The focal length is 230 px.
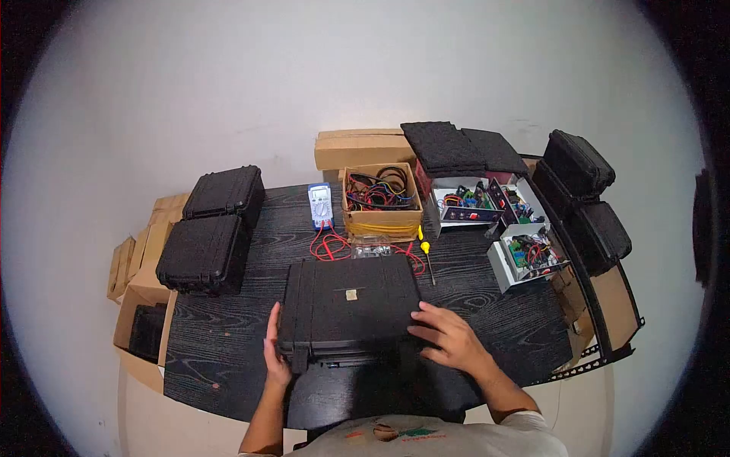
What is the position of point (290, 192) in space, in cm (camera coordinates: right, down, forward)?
(-24.9, -13.7, 86.2)

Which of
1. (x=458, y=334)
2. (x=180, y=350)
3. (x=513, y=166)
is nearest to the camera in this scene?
(x=458, y=334)

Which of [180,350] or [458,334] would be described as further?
[180,350]

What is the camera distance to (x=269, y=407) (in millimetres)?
322

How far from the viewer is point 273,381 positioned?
336 millimetres

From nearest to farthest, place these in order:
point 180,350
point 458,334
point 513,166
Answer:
point 458,334 < point 180,350 < point 513,166

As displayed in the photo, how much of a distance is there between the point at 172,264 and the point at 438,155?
0.799 meters

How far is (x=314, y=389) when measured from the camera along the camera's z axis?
408 mm

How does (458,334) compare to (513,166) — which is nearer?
(458,334)

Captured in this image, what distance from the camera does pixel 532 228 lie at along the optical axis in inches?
21.47

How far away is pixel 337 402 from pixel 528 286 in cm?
62.2

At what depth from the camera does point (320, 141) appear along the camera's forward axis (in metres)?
1.025

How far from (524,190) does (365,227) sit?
1.915 feet

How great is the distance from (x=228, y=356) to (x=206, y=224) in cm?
37.2

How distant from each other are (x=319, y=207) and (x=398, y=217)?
0.240 m

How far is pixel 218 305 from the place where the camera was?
1.695 feet

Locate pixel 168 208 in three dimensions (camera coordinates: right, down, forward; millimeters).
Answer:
(-1243, -133, 1178)

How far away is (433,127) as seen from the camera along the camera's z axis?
707 millimetres

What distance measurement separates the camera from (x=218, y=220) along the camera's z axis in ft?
1.945

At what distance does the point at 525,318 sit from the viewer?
1.605 feet

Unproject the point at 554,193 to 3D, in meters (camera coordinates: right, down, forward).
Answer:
(0.666, -0.117, 0.560)

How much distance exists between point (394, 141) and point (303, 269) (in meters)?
0.787
